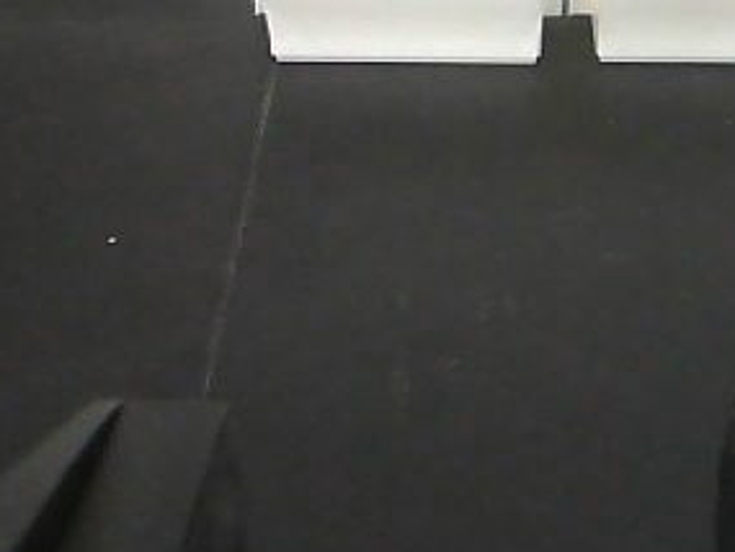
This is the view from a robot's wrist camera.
Please estimate how far the spot at column 331, row 512 lies from the spot at column 254, row 107. (Unit: inches) No need to be exact. Leave out the unit.

9

quick check: the spot at column 279, row 475 or the spot at column 723, row 517 closer to cam?

spot at column 723, row 517

Quick one: depth of the spot at column 254, row 107? (Unit: inches) No need to be exact. Leave out the unit.

23

Tell me how far into the scene the spot at column 331, row 512 sits, measured from the camera. (Unit: inches) No need to be exact. Leave out the unit.

16

